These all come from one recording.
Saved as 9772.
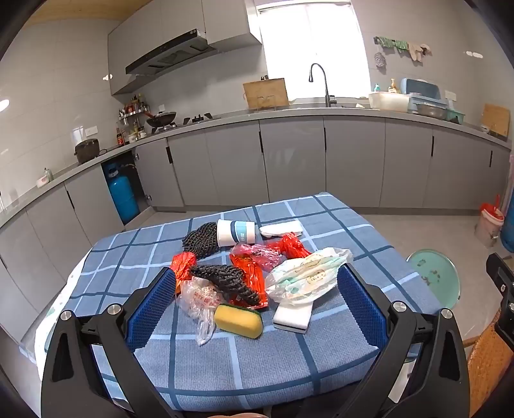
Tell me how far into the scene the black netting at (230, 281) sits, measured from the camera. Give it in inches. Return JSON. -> {"estimate_in": 11.4}
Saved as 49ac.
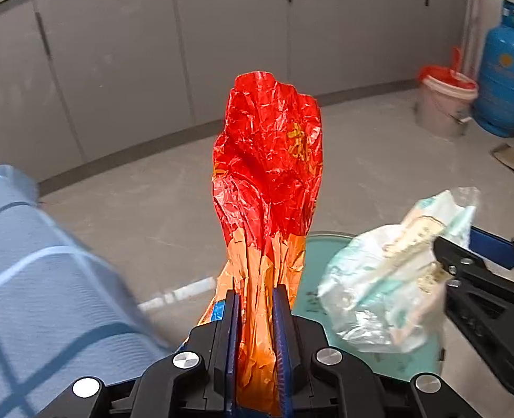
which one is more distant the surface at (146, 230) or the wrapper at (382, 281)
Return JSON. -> {"estimate": "surface at (146, 230)"}
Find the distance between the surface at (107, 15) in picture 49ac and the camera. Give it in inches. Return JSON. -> {"estimate_in": 31.1}
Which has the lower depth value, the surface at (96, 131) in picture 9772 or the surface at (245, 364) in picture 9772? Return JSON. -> {"estimate": "surface at (245, 364) in picture 9772"}
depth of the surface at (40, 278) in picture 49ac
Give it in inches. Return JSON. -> {"estimate_in": 8.3}
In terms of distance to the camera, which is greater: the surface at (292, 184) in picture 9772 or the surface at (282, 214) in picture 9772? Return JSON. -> {"estimate": "surface at (292, 184) in picture 9772"}
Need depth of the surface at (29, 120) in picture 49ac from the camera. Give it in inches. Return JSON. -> {"estimate_in": 34.0}
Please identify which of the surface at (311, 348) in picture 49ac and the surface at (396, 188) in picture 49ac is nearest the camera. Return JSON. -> {"estimate": "surface at (311, 348) in picture 49ac"}
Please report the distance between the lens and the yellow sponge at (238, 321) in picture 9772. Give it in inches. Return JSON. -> {"estimate_in": 10.0}
